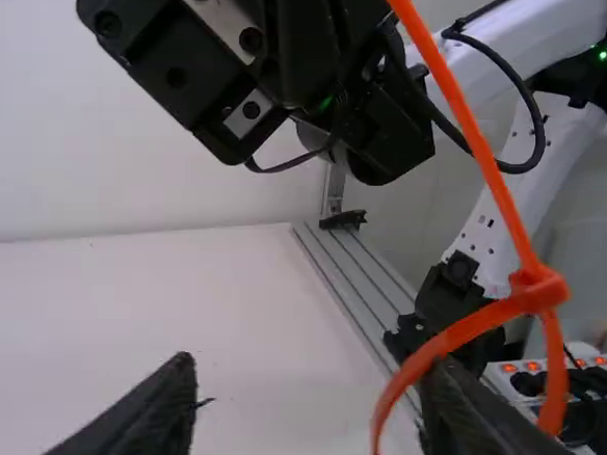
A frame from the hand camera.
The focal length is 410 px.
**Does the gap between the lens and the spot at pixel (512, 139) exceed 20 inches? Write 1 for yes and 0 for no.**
0

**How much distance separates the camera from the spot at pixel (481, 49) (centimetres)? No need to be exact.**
Depth: 27 centimetres.

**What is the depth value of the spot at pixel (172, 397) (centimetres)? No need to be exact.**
Depth: 8 centimetres.

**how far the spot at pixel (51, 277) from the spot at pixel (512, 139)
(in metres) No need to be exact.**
Just about 0.73 metres.

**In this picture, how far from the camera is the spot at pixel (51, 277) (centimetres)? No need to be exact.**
Close to 70 centimetres.

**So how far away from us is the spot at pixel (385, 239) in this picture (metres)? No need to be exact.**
Its depth is about 1.13 metres.

